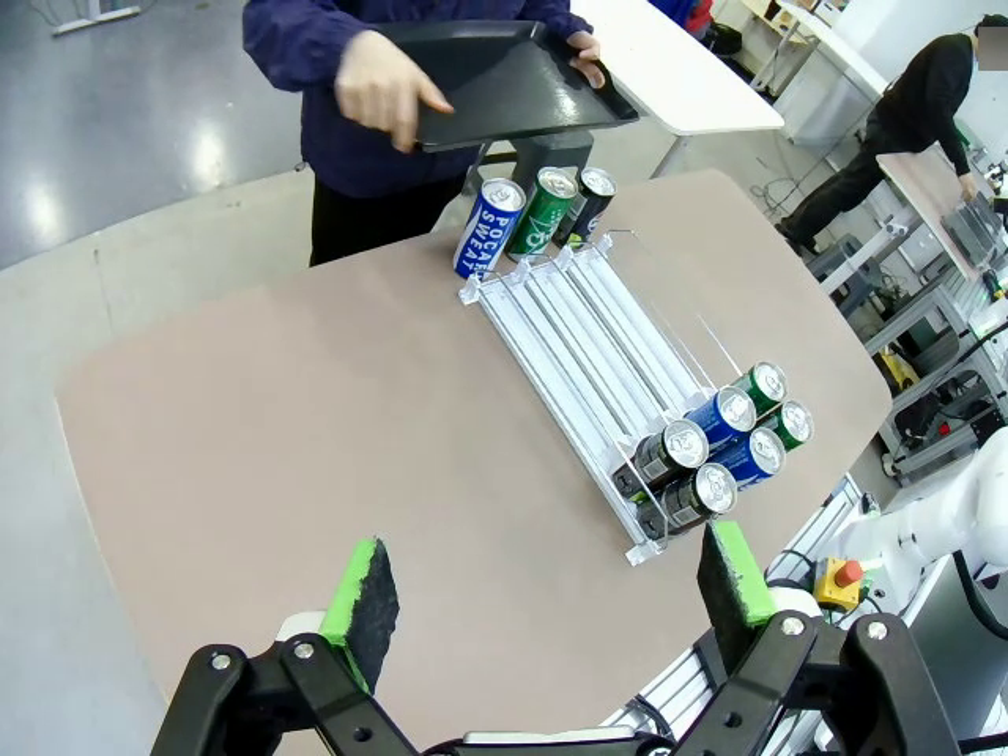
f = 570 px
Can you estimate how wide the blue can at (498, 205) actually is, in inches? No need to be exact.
2
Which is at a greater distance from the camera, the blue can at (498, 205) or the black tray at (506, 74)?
black tray
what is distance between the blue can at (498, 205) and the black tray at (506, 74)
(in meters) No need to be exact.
0.30
